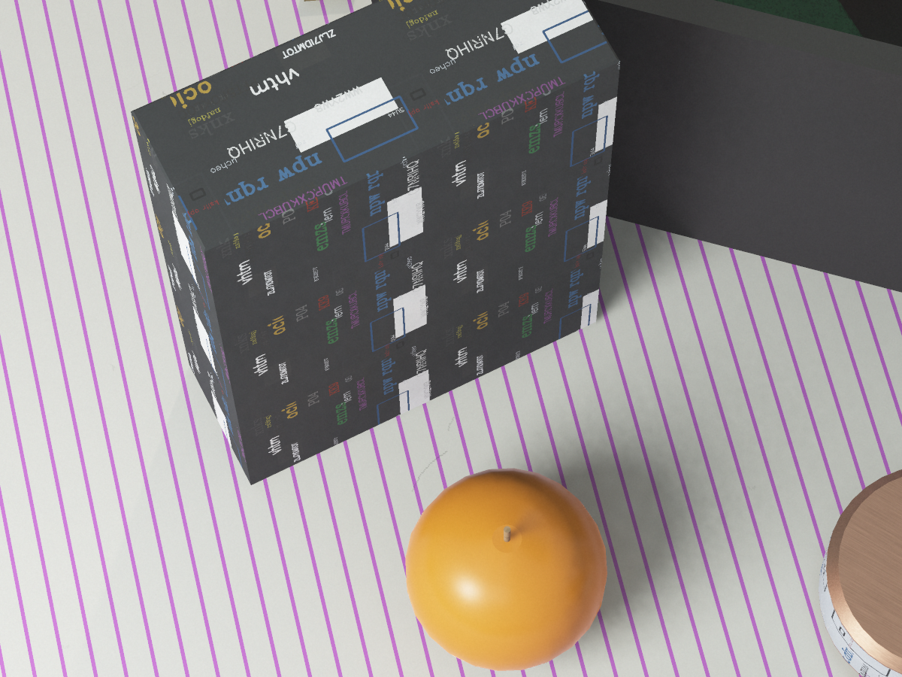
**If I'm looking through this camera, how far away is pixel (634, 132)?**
Looks like 112.4 cm.

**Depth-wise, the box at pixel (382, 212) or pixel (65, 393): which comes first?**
Should be the box at pixel (382, 212).

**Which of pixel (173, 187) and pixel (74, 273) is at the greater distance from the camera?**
It's pixel (74, 273).

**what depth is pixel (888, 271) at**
Around 117.0 cm.

